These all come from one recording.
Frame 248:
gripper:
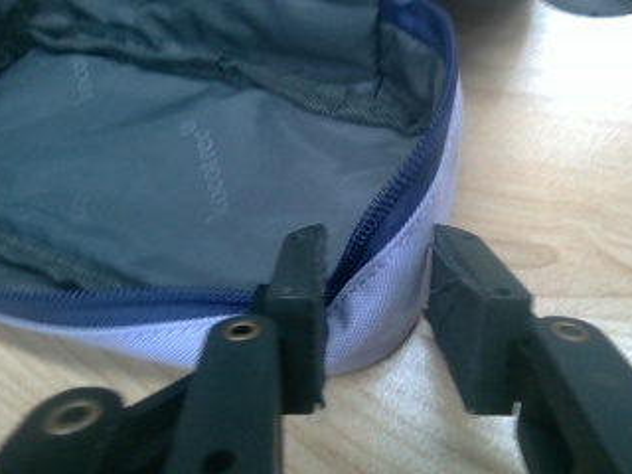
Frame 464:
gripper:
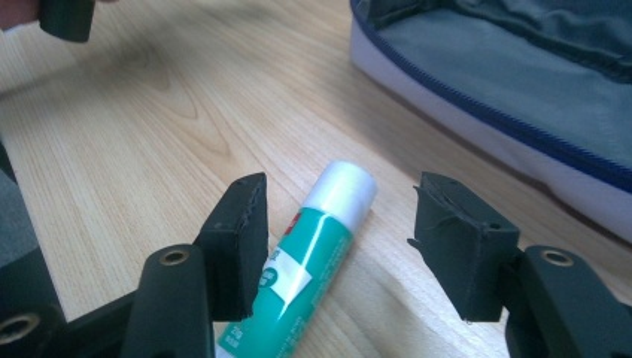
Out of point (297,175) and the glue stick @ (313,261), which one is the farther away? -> Point (297,175)
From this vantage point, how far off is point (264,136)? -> 0.183 m
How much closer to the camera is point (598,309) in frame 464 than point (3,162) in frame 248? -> 0.125 m
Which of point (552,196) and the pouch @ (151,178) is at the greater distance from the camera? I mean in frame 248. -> The pouch @ (151,178)
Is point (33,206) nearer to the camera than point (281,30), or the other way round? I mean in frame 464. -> Point (33,206)
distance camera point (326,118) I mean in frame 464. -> 0.186 m
